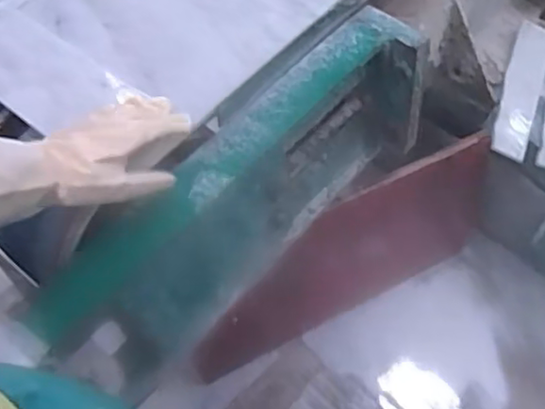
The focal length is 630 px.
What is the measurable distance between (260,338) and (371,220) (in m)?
0.338

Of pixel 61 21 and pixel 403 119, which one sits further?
pixel 403 119

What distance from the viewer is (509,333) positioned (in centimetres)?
125.1

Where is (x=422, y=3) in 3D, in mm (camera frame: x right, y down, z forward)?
(238, -319, 966)

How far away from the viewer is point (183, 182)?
69.7cm

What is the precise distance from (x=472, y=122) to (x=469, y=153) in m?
0.129

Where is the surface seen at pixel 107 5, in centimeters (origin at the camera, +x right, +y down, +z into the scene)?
(-20.7, -25.3, 81.2)

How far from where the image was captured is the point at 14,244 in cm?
75.8

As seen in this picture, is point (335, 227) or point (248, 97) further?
point (335, 227)

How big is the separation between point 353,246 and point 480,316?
331 mm

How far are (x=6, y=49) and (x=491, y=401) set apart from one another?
3.314 feet

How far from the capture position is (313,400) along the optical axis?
4.053 feet

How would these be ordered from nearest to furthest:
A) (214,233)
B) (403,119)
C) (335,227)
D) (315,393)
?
(214,233) < (403,119) < (335,227) < (315,393)

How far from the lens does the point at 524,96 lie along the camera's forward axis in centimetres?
112.4

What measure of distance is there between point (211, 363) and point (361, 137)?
1.962ft

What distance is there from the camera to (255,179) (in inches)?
28.25

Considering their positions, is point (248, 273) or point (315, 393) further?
point (315, 393)

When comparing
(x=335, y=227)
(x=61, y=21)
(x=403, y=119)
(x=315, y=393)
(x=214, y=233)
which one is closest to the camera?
(x=214, y=233)

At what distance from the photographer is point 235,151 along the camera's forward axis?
705 mm

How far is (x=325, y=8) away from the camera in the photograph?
2.517ft

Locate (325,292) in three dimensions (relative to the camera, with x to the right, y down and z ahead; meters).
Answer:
(0.105, 0.171, 1.250)

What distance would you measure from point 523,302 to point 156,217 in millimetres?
886

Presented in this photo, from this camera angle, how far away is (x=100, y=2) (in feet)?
2.668
